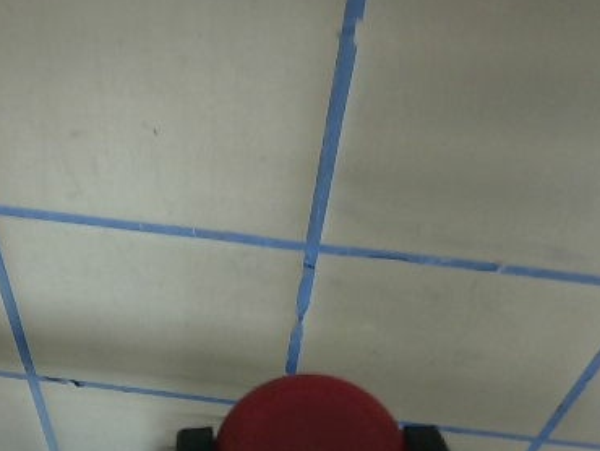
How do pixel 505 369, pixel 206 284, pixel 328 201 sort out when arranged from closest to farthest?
pixel 328 201 < pixel 206 284 < pixel 505 369

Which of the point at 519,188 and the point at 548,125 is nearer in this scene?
the point at 548,125

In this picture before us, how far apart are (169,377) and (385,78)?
379 millimetres

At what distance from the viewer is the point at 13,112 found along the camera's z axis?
1.498 ft

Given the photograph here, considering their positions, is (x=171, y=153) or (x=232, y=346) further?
(x=232, y=346)

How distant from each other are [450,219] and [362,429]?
37.4 centimetres

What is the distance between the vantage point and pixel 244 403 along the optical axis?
0.490 feet

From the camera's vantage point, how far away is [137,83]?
0.436 metres

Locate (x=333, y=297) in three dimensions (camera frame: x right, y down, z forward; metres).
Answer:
(0.025, 0.055, 0.578)

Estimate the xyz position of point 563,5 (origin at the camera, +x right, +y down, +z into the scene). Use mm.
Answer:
(132, -111, 385)

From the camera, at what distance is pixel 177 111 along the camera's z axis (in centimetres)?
44.9

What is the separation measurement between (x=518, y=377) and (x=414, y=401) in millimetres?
95

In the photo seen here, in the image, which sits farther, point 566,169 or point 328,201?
point 328,201

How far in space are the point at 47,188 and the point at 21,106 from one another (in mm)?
73

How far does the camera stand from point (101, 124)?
0.460 meters

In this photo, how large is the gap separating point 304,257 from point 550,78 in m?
0.210

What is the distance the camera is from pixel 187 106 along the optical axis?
44.6 cm

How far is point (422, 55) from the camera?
411mm

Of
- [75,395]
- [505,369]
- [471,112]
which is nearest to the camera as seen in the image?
[471,112]

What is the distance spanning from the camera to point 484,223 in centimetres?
50.6

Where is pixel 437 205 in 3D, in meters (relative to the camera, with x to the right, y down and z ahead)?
(0.089, -0.013, 0.497)

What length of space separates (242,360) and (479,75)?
0.342m

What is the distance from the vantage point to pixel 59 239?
21.51 inches
